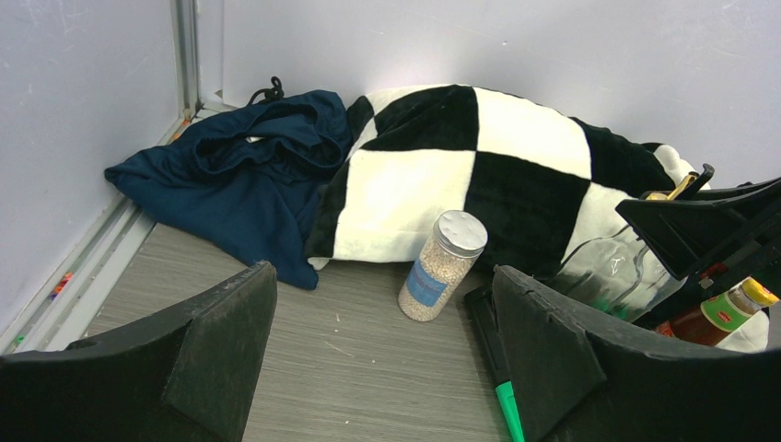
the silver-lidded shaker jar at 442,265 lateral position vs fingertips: 6 cm right.
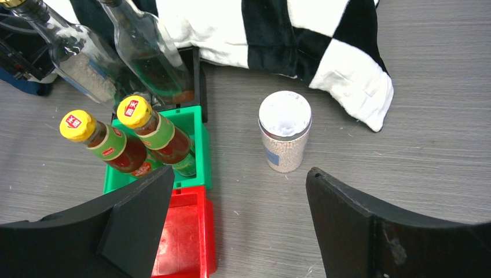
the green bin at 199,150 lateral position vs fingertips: 6 cm left.
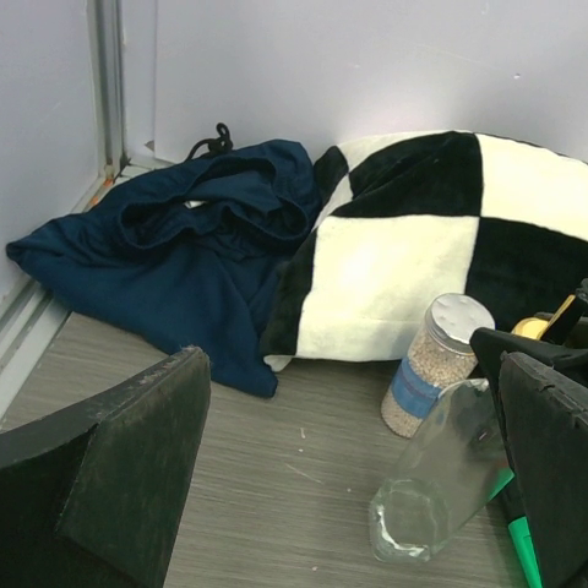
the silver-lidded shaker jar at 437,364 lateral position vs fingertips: 7 cm right.
